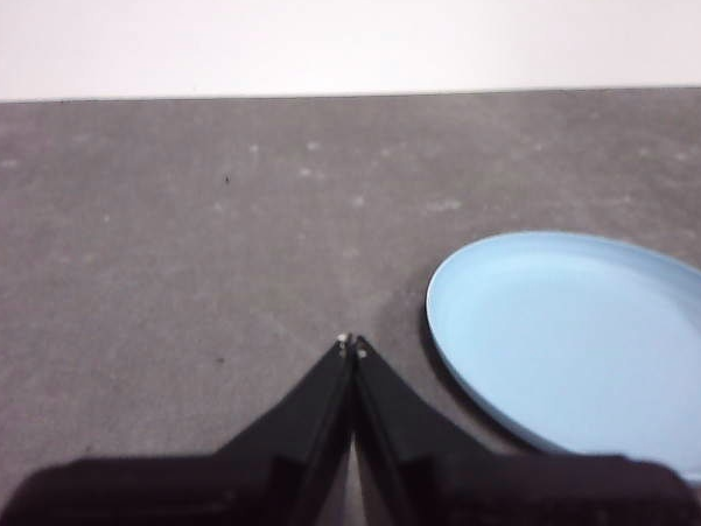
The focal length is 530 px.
### Give the depth of the plate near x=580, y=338 relative to the camera.
A. 32.5 cm
B. 65.6 cm
C. 132.6 cm
A.

### Is the plate located at the right of the gripper, in this picture?
A. Yes
B. No
A.

